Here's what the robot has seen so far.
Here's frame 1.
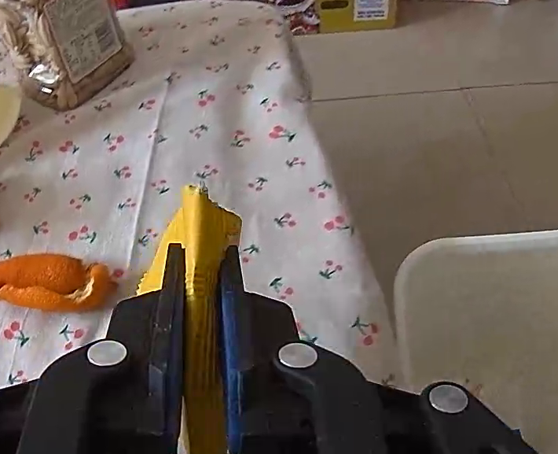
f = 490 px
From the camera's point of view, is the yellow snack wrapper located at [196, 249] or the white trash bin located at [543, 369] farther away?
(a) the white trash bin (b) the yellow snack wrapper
a

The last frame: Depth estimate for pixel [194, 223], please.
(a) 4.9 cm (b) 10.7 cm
b

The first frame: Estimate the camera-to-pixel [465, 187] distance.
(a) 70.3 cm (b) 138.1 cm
a

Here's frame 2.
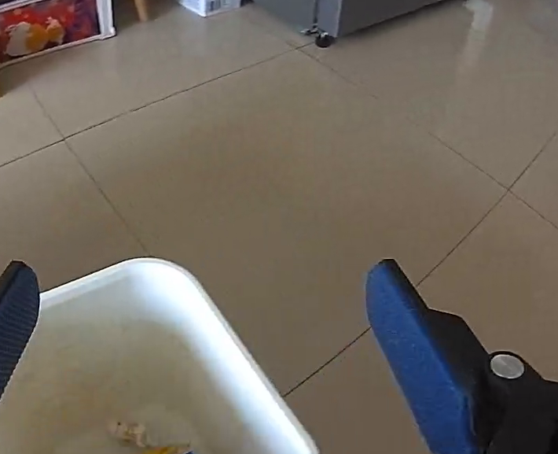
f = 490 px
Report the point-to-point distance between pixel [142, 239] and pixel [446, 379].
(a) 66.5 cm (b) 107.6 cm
a

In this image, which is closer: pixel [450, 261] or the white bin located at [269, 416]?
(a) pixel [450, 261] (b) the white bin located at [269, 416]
b

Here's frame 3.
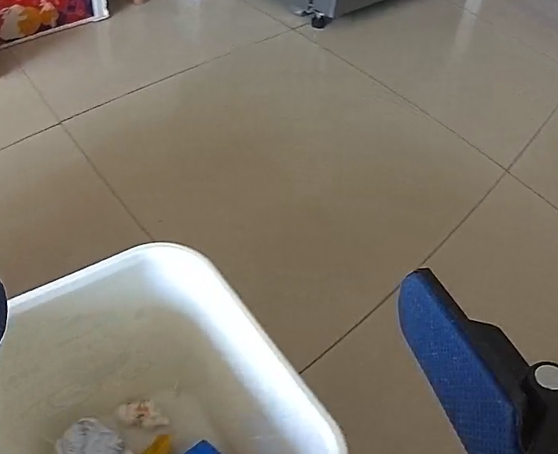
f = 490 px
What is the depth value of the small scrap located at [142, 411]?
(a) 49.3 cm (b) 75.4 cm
a

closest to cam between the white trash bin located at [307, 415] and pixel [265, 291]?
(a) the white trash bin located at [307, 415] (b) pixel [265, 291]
a

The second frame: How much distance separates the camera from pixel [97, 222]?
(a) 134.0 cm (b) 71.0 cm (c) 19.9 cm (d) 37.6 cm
b

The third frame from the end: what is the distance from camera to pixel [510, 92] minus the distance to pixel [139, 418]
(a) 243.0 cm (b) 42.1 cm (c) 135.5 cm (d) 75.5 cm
d

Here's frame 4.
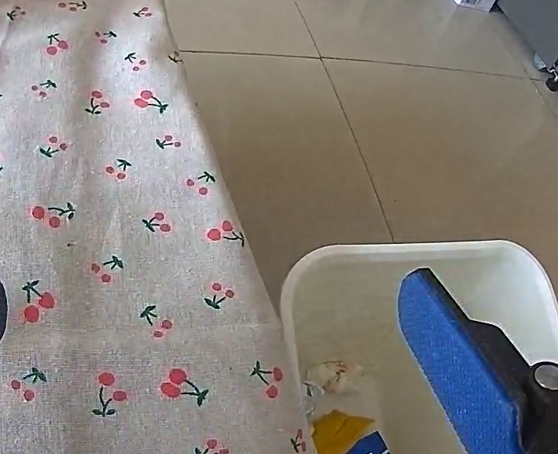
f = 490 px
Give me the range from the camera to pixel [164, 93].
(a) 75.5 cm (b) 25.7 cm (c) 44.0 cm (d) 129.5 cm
b

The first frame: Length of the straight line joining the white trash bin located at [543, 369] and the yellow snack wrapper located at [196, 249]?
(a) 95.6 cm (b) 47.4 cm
b

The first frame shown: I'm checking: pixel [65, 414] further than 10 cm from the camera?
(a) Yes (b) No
b

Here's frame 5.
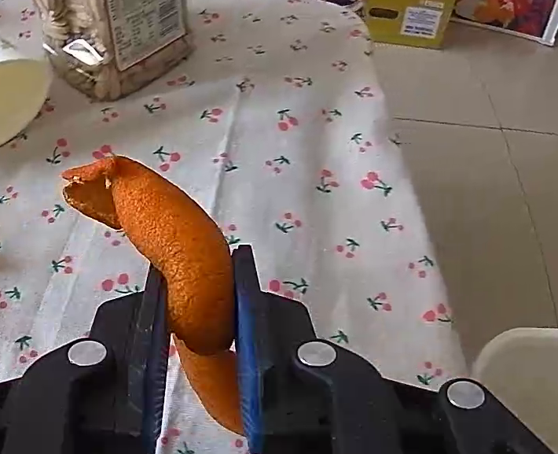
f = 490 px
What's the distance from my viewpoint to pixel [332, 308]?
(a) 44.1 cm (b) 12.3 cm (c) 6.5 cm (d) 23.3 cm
d

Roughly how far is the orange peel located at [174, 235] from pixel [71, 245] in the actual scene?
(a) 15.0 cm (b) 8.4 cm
a

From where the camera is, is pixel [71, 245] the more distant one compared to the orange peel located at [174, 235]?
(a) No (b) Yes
b

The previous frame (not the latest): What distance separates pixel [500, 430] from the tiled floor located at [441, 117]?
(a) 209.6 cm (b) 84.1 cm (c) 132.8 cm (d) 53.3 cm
b

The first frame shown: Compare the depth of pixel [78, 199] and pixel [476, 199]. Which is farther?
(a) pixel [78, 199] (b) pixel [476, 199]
b

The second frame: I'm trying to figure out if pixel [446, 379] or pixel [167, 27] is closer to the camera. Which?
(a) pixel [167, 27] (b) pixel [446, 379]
b

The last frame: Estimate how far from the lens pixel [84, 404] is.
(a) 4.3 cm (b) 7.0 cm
b

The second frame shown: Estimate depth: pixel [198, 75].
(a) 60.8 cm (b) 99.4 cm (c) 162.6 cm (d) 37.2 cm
b

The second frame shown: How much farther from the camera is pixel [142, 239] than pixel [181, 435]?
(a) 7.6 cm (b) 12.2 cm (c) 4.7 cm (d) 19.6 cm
d

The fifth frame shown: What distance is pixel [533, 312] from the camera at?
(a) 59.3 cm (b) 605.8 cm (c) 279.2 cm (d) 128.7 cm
a

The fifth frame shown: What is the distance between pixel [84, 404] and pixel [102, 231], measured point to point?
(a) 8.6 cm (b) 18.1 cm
b

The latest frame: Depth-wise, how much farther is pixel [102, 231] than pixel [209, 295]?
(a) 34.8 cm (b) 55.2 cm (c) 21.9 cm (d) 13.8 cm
d

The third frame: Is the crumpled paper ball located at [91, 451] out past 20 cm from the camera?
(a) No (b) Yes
b

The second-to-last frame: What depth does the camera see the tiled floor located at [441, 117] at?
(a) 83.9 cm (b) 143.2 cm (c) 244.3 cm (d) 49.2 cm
a

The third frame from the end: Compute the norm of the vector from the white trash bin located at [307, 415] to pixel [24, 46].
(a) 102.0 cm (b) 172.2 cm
a

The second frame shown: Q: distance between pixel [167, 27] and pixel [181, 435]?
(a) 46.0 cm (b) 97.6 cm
b

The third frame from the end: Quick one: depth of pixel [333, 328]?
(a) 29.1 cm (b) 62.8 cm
b

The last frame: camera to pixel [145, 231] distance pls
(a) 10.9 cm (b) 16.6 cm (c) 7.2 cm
a

